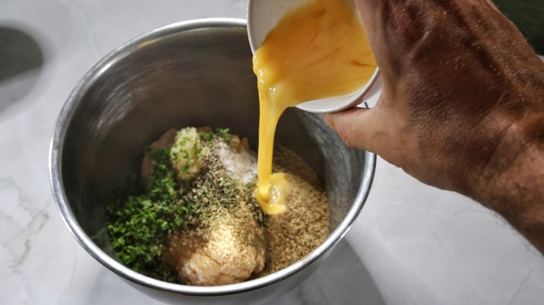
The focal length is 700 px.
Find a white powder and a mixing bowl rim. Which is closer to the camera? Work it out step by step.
White powder: at (238, 161), depth ≈ 54.1 cm
Mixing bowl rim: at (115, 263), depth ≈ 40.5 cm
Compare the depths: 40.5 < 54.1
Answer: mixing bowl rim
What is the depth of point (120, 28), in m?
0.627
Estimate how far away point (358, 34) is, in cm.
41.3
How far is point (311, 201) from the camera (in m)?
0.521
